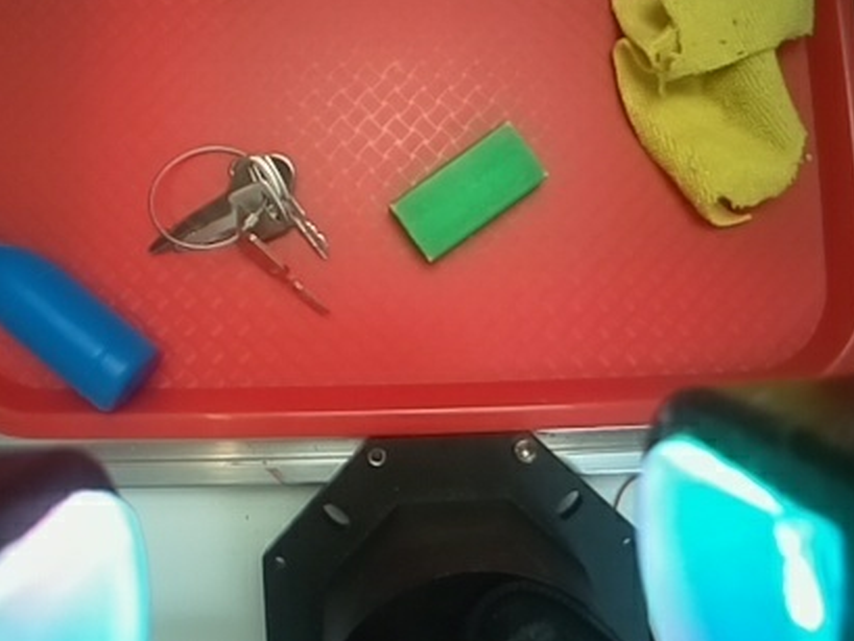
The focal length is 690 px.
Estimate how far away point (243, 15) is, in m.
0.298
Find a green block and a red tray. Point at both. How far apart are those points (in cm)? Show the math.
Green block: at (468, 188), depth ≈ 27.8 cm
Red tray: at (122, 11), depth ≈ 29.7 cm
Difference across the image ≈ 16.9 cm
Depth difference = 29.7 − 27.8 = 1.9 cm
Distance = √(difference across the image² + depth difference²) = √(16.9² + 1.9²) = 17.0 cm
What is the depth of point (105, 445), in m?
0.282
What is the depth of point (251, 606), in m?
0.279
